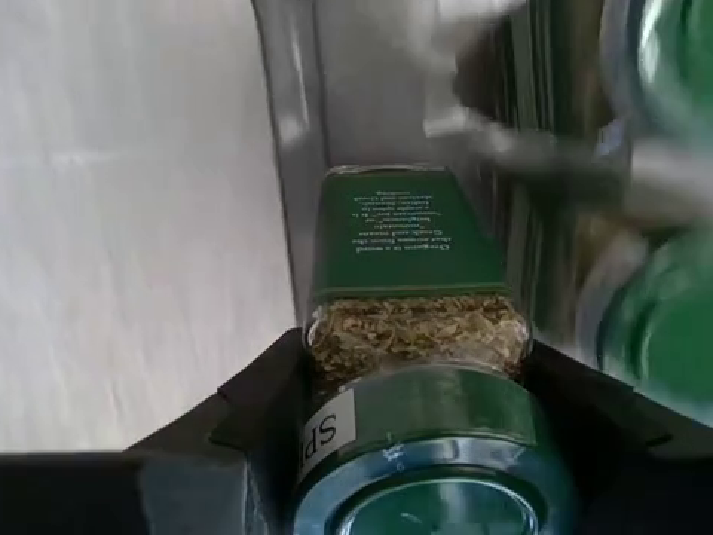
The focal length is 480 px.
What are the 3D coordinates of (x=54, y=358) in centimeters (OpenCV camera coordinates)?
(-15.1, 4.6, 23.9)

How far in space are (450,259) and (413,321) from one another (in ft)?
0.067

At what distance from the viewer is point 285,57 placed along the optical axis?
187 mm

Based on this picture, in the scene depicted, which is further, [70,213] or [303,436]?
[70,213]

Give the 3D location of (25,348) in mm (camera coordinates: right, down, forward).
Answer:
(-164, 40, 238)

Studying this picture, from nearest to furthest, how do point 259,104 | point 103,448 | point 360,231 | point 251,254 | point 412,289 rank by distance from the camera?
point 412,289, point 360,231, point 259,104, point 251,254, point 103,448

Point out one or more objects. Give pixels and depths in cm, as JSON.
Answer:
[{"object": "green lid", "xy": [419, 446], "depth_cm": 6.2}, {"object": "green-lidded spice jar", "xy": [413, 268], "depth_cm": 9.2}]

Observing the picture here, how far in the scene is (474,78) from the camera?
0.606ft

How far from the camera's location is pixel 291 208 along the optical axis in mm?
207

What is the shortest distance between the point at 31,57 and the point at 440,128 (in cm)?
16.6

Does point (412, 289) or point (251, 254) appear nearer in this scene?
point (412, 289)

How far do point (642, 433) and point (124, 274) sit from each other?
8.51 inches

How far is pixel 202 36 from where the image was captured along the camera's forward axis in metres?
0.186

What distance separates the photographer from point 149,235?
0.214 meters

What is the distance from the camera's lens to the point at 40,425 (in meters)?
0.254

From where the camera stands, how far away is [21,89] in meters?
0.196

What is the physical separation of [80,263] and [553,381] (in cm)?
21.4

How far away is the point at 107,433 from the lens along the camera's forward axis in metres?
0.253
